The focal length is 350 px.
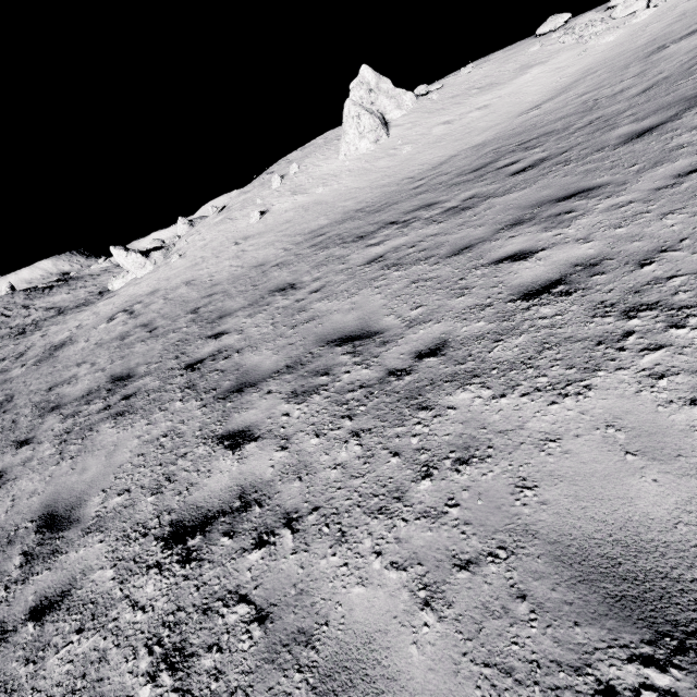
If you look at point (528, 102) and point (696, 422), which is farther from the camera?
point (528, 102)

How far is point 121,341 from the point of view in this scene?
1050 cm

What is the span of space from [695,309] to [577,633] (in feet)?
7.89

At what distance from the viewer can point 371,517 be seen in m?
2.36

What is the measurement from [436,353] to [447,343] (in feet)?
0.57

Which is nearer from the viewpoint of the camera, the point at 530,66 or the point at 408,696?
the point at 408,696

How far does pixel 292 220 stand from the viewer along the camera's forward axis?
49.3 ft

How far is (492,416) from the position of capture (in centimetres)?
261

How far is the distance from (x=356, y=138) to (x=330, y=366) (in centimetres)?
1762

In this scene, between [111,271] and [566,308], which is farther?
[111,271]

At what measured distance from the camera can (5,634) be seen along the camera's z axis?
114 inches

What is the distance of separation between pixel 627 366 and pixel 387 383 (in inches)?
76.0

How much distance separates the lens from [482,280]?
4.44 metres

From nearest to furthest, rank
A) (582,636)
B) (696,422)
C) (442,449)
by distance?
(582,636) < (696,422) < (442,449)

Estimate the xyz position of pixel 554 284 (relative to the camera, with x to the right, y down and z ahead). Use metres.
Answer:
(2.17, -0.67, 3.66)

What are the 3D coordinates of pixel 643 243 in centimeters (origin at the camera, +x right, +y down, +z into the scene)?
(300, -107, 355)

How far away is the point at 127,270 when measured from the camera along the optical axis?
26.3 meters

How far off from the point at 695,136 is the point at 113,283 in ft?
102

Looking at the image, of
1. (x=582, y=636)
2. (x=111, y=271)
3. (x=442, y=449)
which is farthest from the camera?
(x=111, y=271)

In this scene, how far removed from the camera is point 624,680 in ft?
4.35

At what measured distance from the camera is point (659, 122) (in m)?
6.27

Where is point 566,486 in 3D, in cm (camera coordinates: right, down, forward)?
(124, 78, 198)

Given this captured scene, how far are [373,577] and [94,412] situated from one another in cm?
671
